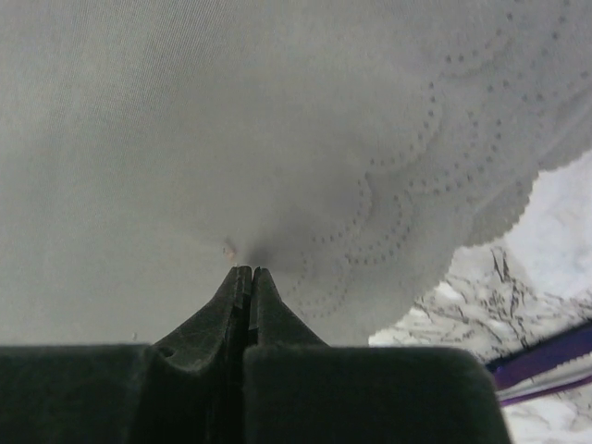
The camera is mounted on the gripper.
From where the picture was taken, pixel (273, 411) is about 30 mm away.
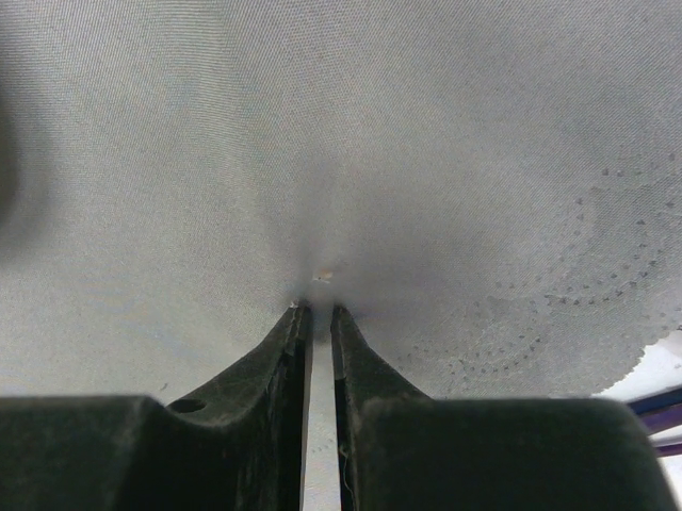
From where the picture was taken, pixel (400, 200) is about 124 mm away.
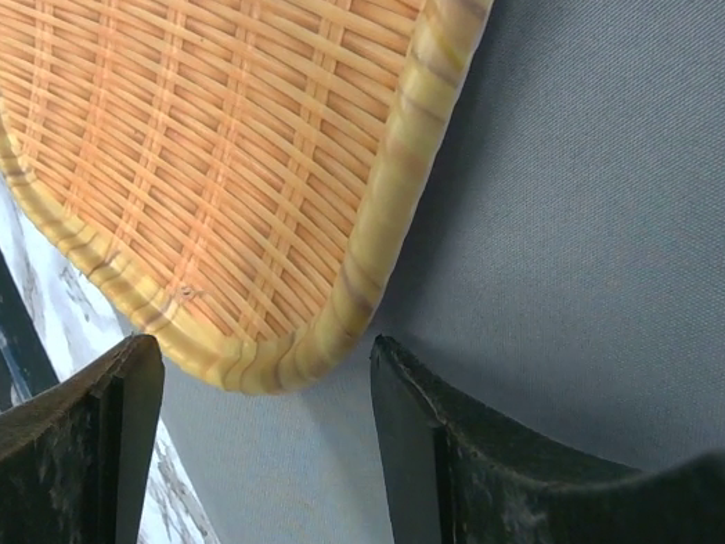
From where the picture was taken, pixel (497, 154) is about 134 mm away.
